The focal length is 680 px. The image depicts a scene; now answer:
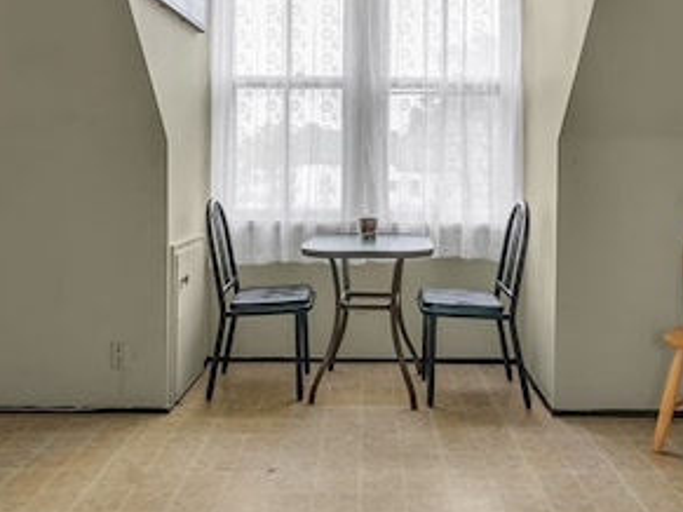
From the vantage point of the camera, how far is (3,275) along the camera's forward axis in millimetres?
3131

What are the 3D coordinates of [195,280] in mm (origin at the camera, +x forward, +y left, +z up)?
(3555, 749, -112)

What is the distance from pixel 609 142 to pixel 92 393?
258 centimetres

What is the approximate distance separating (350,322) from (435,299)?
76 centimetres

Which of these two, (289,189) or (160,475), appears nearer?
(160,475)

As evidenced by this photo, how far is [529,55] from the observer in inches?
136

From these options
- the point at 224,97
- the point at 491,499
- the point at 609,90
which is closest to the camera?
the point at 491,499

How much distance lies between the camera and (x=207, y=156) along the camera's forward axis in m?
3.70

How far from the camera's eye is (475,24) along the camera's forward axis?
140 inches

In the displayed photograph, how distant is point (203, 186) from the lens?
12.1ft

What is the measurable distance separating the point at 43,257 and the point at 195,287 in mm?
763

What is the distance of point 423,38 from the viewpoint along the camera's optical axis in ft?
11.7

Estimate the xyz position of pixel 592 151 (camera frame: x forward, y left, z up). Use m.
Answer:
(2.98, -1.13, 0.48)

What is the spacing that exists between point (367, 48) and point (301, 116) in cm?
52

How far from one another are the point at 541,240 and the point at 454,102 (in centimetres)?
90

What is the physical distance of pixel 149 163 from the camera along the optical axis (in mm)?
3016

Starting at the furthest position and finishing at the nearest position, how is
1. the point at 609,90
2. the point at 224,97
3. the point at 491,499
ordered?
the point at 224,97, the point at 609,90, the point at 491,499

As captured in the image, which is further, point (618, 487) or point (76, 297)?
point (76, 297)

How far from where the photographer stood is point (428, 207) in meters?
3.71

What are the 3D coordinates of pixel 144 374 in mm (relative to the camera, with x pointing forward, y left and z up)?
(3138, 880, -515)

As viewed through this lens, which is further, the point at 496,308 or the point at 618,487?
the point at 496,308

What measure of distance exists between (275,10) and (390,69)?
71cm

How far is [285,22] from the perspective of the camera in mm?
3589
